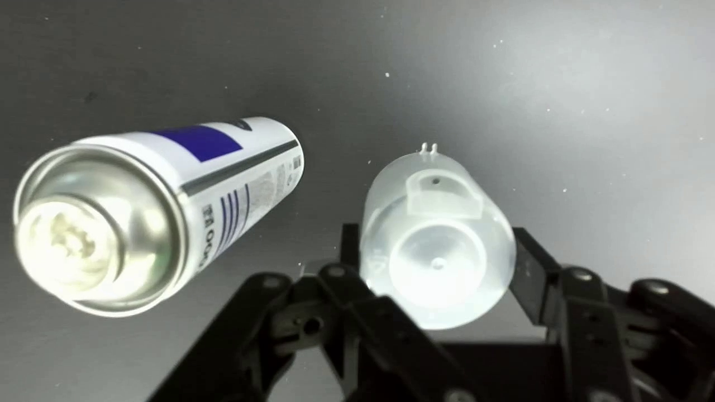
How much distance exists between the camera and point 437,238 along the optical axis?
153 mm

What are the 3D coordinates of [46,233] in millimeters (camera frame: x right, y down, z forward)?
(-95, 9, 124)

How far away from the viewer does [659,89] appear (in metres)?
0.26

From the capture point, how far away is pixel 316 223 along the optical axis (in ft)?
1.00

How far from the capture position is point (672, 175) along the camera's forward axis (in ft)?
0.90

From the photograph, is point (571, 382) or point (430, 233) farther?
point (430, 233)

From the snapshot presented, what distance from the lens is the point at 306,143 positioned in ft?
0.95

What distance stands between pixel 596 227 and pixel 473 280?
18.1 cm

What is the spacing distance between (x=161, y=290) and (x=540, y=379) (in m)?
0.12

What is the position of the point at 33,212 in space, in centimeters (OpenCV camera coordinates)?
(-9.8, 0.3, 12.3)

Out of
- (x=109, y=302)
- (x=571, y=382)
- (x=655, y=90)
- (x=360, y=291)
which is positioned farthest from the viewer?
(x=655, y=90)

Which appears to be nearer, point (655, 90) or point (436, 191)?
point (436, 191)

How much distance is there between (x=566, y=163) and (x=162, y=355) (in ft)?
1.15

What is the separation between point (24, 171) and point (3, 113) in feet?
0.14

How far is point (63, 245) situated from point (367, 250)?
0.327 ft

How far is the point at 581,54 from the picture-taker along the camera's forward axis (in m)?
0.26

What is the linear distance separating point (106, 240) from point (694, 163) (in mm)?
335

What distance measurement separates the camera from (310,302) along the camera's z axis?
11.4 cm

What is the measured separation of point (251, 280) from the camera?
0.12m

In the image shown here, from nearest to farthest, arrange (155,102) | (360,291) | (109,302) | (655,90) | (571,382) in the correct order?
1. (571,382)
2. (360,291)
3. (109,302)
4. (655,90)
5. (155,102)

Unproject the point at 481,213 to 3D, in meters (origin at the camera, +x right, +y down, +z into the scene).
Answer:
(0.046, 0.004, 0.155)

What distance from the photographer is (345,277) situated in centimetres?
11.9

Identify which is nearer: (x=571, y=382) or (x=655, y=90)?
(x=571, y=382)
